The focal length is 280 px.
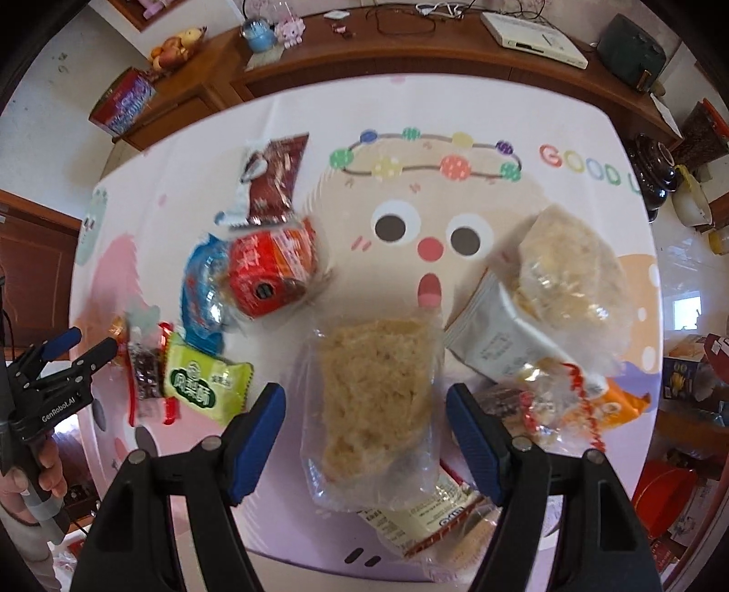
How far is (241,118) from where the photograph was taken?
18.6 cm

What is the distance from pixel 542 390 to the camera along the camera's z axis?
0.336 ft

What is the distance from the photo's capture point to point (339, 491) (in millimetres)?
121

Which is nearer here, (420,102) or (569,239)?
(569,239)

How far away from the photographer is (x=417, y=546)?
0.406 ft

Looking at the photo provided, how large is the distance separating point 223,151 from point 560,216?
0.249m

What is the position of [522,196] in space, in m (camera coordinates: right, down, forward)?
(0.100, -0.074, 0.146)

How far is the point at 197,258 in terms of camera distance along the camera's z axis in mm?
152

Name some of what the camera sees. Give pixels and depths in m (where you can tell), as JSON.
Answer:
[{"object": "orange packet", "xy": [611, 405]}, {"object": "red packet", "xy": [273, 269], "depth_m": 0.131}, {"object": "white sachet", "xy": [496, 342], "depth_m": 0.114}]

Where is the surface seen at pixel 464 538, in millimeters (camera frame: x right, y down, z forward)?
(58, 132, 116)

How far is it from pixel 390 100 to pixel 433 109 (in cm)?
3.3

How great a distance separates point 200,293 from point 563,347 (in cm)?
19.4

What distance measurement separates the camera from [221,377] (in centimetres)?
15.2

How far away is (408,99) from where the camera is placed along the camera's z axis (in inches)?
6.40

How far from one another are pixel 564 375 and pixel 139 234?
0.340 metres

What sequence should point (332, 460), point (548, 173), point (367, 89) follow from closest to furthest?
point (332, 460), point (548, 173), point (367, 89)

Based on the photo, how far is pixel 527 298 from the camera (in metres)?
0.102

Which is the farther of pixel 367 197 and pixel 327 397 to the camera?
pixel 367 197
